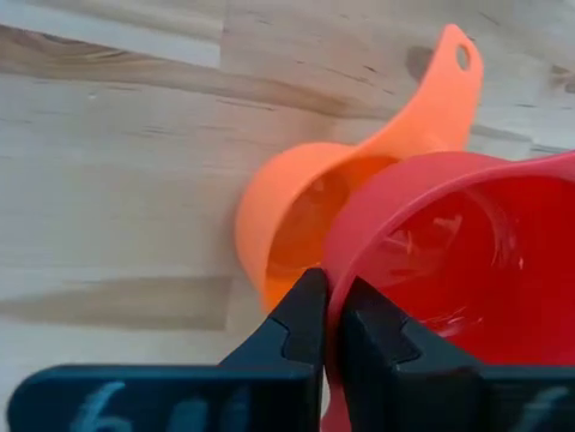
Report the depth value at the point at x=56, y=286.
[A] 7.9 cm
[B] 3.8 cm
[C] 16.4 cm
[D] 34.2 cm
C
Would the point at x=307, y=157 be more than 30 cm from the camera in this shot?
[A] Yes
[B] No
B
Give me the depth of the point at x=121, y=253.
[A] 11.4 cm
[B] 17.0 cm
[C] 7.6 cm
B
I'd like the distance from the camera to the point at x=2, y=241.
[A] 15.1 cm
[B] 32.2 cm
A
distance camera the point at x=150, y=54
[A] 21.7 cm
[B] 45.0 cm
[C] 15.1 cm
[D] 31.3 cm
C
